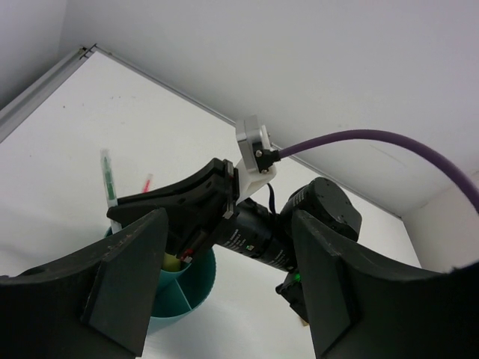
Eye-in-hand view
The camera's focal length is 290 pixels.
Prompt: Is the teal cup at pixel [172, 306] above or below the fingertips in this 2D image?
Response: below

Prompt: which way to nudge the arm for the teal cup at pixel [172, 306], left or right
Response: left

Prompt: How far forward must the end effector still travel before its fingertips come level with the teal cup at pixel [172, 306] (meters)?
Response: 0.032

